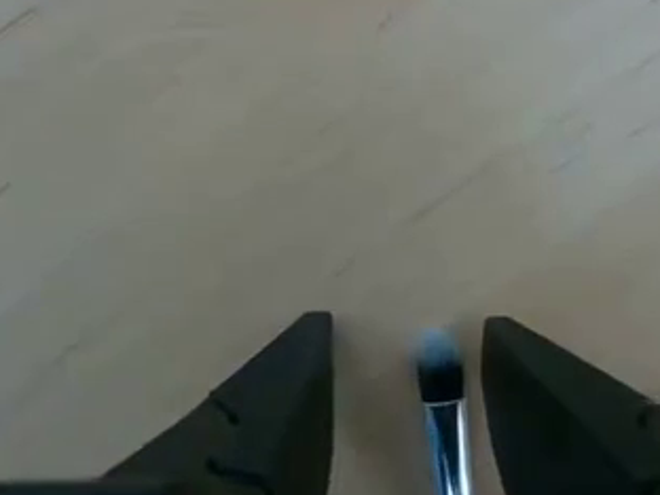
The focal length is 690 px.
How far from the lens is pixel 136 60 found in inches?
4.07

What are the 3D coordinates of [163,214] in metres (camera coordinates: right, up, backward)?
(-0.026, 0.005, -0.107)

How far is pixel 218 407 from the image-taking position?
74 mm

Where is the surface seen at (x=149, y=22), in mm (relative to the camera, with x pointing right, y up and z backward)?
(-27, 34, -103)

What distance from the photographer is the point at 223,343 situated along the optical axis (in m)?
0.111

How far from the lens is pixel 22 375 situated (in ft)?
0.362

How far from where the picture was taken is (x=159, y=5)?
0.102m

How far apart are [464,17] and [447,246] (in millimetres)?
36

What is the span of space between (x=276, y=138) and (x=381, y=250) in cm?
2.4

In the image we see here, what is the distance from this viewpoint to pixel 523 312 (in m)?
0.111

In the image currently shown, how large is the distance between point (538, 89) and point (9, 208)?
0.084m

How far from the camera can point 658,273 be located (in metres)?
0.111

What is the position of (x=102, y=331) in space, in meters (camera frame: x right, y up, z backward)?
(-0.036, -0.013, -0.110)

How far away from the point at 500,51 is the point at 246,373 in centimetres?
6.2

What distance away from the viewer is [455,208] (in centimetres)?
10.8

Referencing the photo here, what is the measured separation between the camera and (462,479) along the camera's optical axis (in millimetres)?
110
